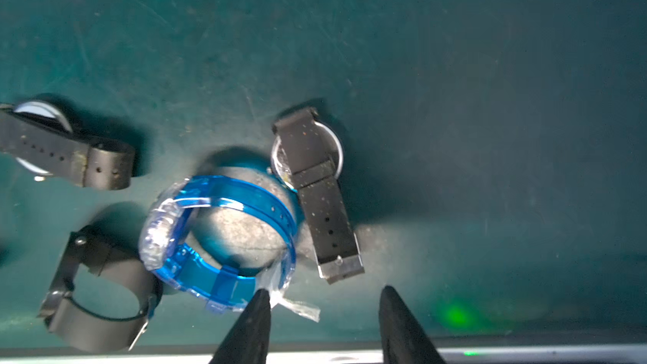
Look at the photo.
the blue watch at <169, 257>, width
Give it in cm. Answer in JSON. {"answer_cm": 7.7}
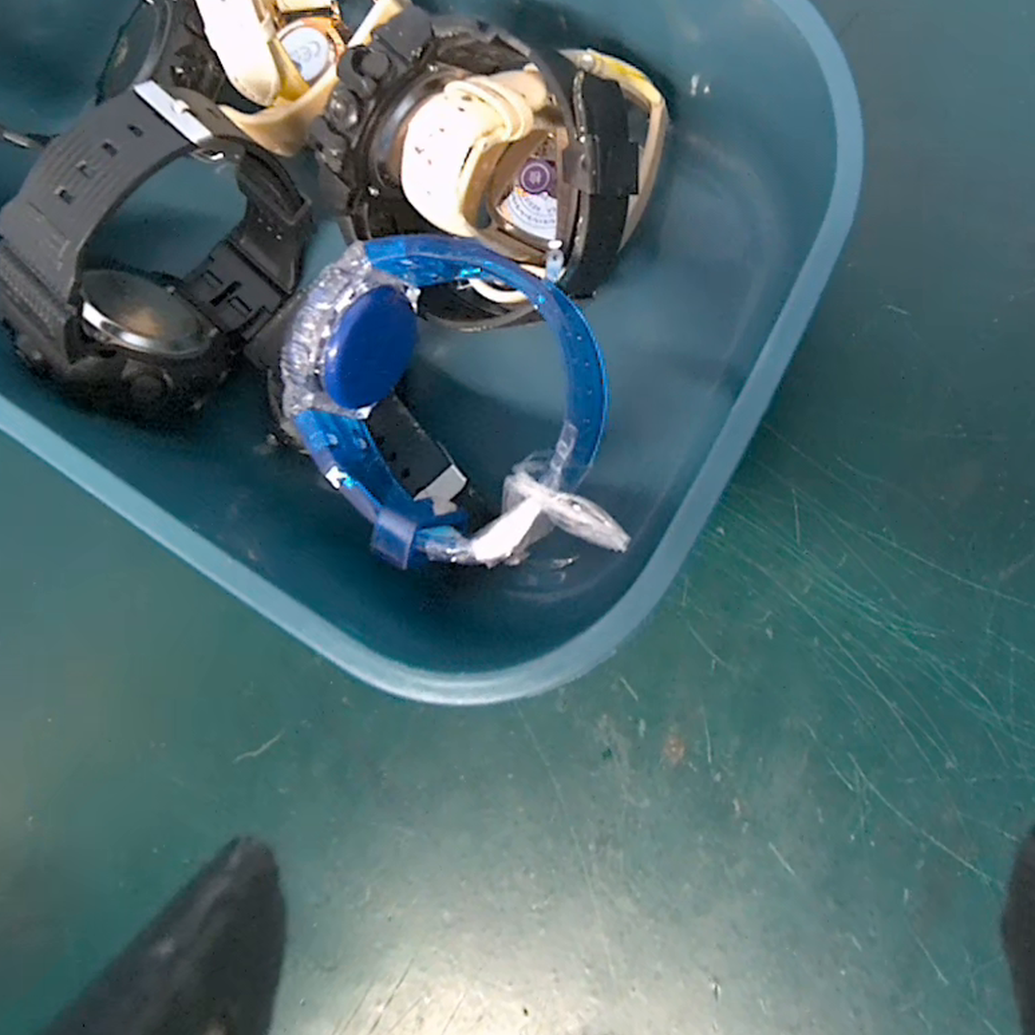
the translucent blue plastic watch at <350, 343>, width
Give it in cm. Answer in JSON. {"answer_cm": 7.6}
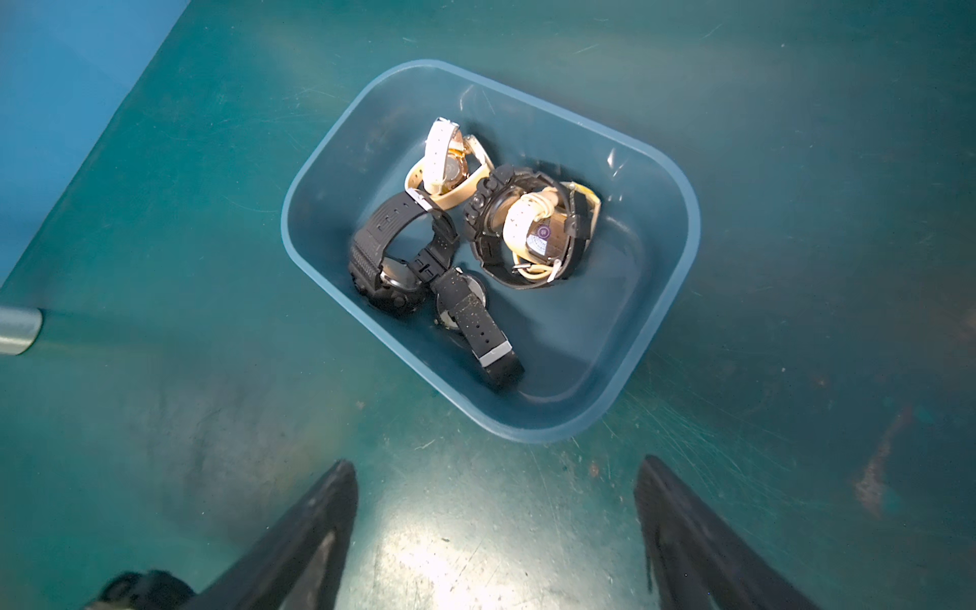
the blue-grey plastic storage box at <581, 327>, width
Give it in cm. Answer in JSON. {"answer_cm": 17.0}
